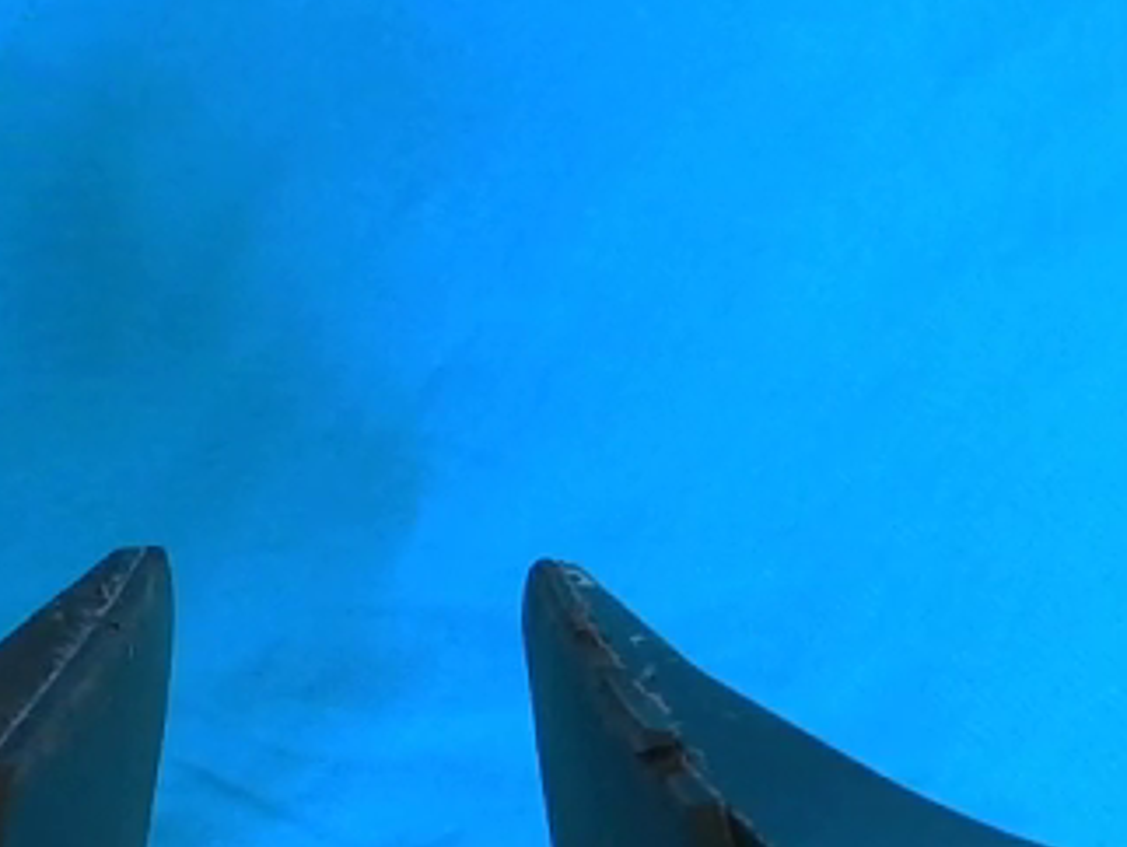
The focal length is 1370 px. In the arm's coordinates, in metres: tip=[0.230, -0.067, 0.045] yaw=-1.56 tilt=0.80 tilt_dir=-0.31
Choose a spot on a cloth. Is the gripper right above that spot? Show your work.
Cloth: pixel (775, 99)
Spot straight below the gripper: (265, 538)
Error right in the picture: about 0.076 m
Error up in the picture: about 0.062 m
Picture right, in the arm's axes = (cos(yaw), sin(yaw)) = (cos(-1.56), sin(-1.56)) = (0.011, -1.000)
Picture up, in the arm's axes = (-sin(yaw), cos(yaw)) = (1.000, 0.011)
Move = error right * picture right + error up * picture up = 0.076 * (0.011, -1.000) + 0.062 * (1.000, 0.011) = (0.063, -0.075) m
Goal = tip + move = (0.230, -0.067) + (0.063, -0.075) = (0.293, -0.142) m
Length of the move = sqrt(0.063^2 + (-0.075)^2) = 0.098 m
Lined up (within 0.02 m)? 0.098 >= 0.02, so no
